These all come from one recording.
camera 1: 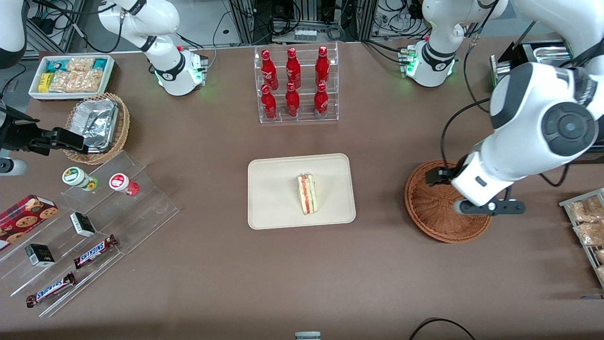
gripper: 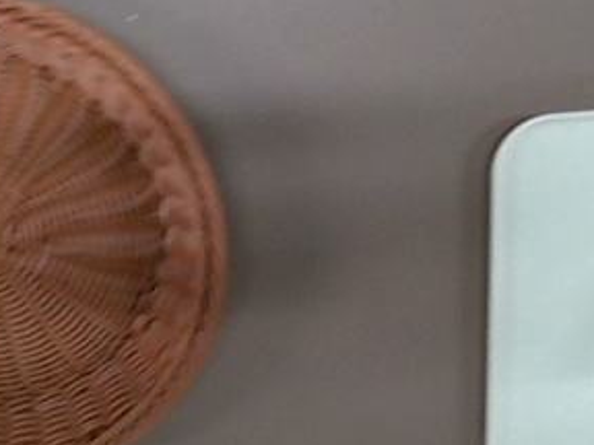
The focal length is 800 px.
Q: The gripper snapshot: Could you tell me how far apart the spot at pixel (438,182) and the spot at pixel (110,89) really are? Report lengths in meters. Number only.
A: 0.210
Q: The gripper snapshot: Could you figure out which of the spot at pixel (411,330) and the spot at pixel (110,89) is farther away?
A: spot at pixel (411,330)
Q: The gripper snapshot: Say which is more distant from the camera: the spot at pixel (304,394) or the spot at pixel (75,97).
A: spot at pixel (304,394)
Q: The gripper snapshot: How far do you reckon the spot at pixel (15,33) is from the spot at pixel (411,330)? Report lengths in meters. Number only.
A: 0.306
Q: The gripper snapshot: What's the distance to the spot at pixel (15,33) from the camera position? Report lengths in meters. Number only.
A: 0.407
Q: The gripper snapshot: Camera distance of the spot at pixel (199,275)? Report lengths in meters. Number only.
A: 0.445
